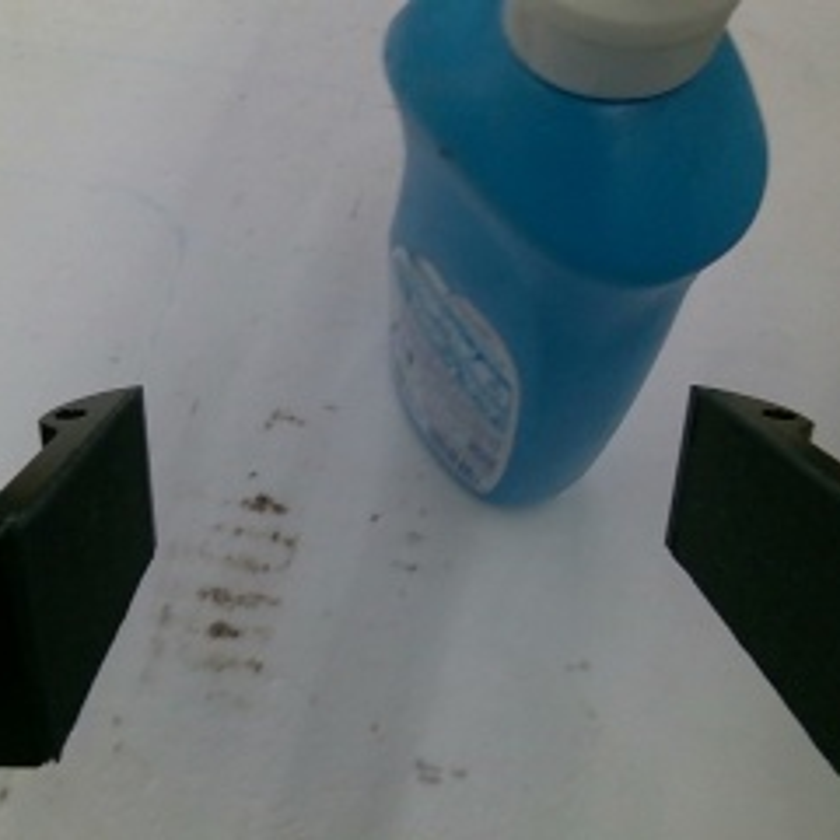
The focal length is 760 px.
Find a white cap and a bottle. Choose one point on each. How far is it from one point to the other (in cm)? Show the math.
White cap: pixel (607, 47), depth ≈ 11.0 cm
Bottle: pixel (586, 166), depth ≈ 12.4 cm
Difference across the image ≈ 1.3 cm
Depth difference = 12.4 - 11.0 = 1.4 cm
Total distance = sqrt(difference across the image^2 + depth difference^2) = sqrt(1.3^2 + 1.4^2) = 1.9 cm
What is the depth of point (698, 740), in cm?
23.9
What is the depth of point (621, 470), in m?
0.271
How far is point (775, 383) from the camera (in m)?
0.280
